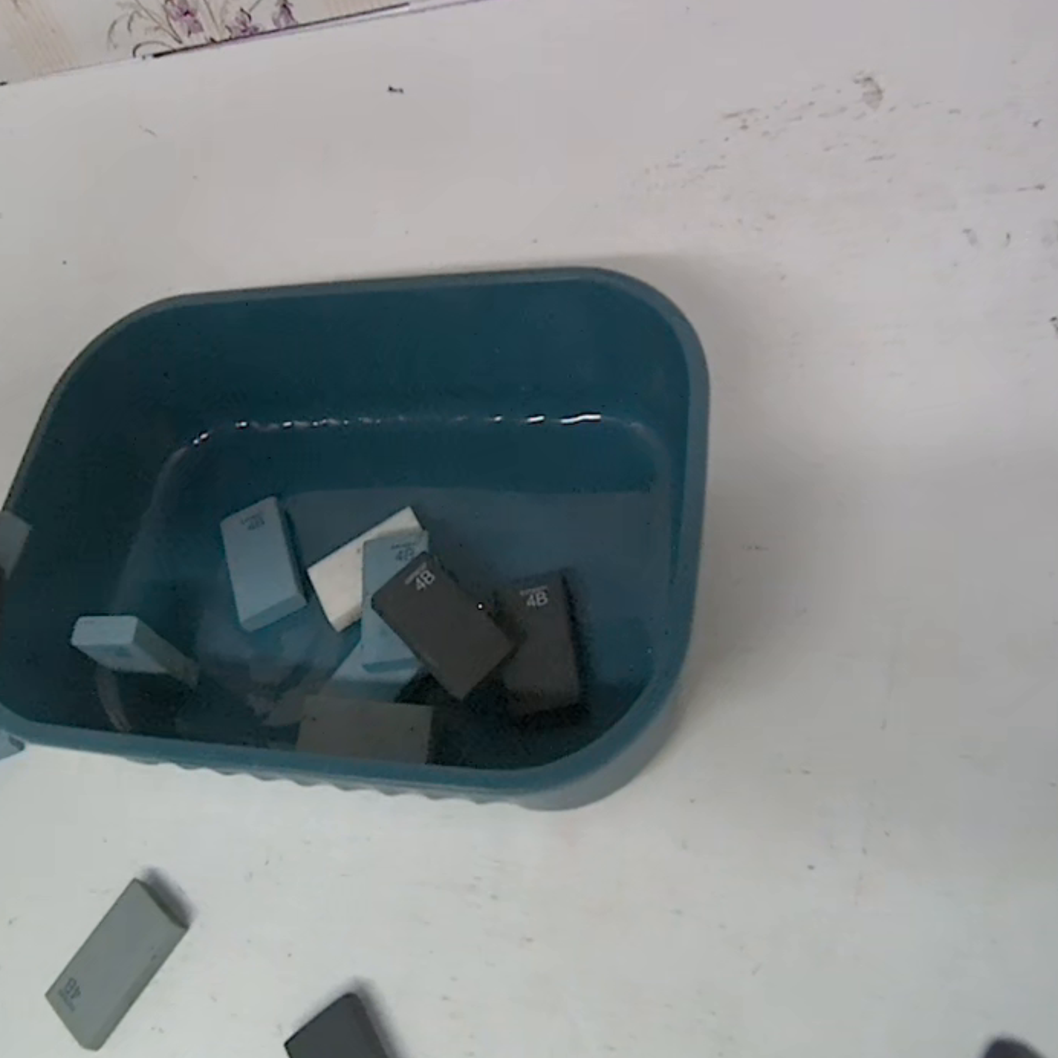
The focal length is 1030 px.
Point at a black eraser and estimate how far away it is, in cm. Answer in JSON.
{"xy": [548, 675], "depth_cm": 33.5}
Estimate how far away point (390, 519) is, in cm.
38.4
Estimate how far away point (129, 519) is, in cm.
41.9
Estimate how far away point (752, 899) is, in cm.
29.9
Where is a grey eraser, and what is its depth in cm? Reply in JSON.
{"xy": [139, 928], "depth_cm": 34.4}
